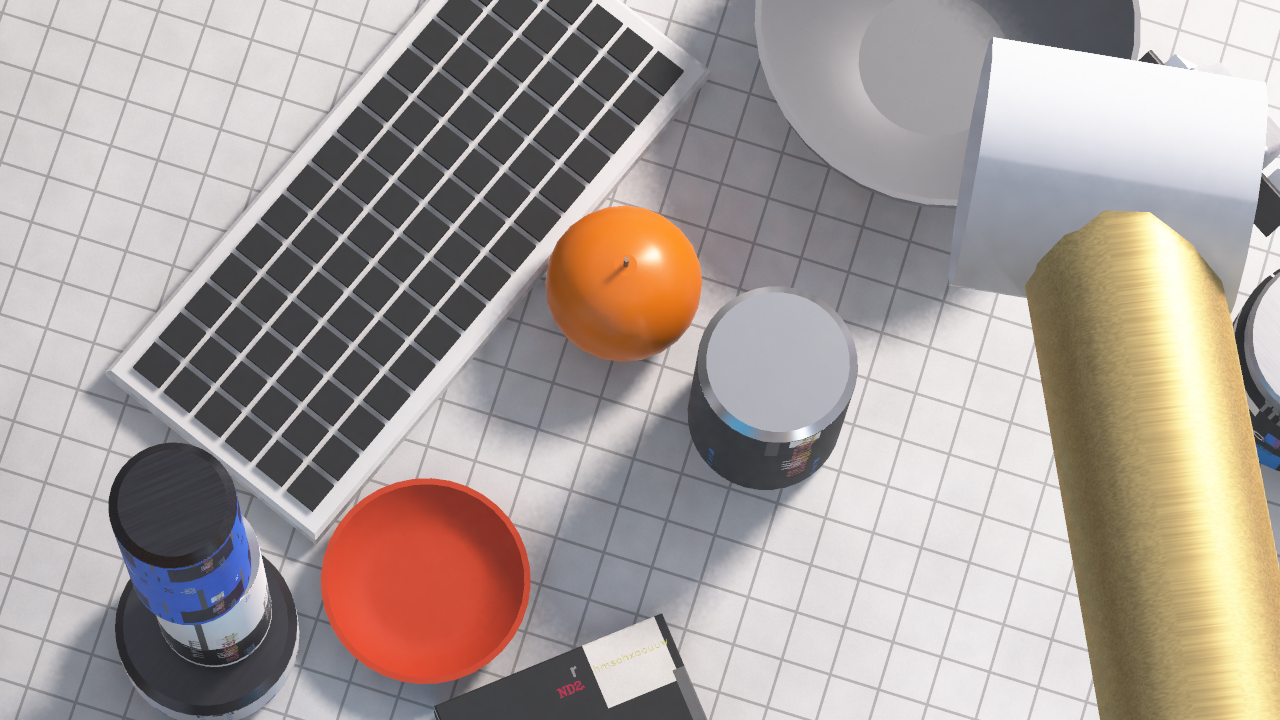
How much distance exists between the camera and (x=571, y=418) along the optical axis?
226.6 centimetres

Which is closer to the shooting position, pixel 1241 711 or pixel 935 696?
pixel 1241 711

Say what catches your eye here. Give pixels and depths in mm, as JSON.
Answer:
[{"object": "can", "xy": [771, 387], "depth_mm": 2159}, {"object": "keyboard", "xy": [402, 240], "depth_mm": 2267}]

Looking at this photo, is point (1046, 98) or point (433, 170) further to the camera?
point (433, 170)

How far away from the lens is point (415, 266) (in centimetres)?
226.4

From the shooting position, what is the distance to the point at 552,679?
7.246 feet

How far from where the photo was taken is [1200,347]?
1.62 m

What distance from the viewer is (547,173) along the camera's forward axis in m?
2.28

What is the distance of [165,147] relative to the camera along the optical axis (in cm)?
229.1

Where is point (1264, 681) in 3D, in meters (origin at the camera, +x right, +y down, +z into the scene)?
(0.207, 0.107, 1.566)

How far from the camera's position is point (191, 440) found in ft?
7.36

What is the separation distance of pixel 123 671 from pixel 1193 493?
77.7 cm

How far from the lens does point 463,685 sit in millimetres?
2233

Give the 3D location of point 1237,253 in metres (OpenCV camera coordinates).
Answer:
(0.208, -0.037, 1.639)

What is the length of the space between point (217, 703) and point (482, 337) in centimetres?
22.0

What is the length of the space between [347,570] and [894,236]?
313mm

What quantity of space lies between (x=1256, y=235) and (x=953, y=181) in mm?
153
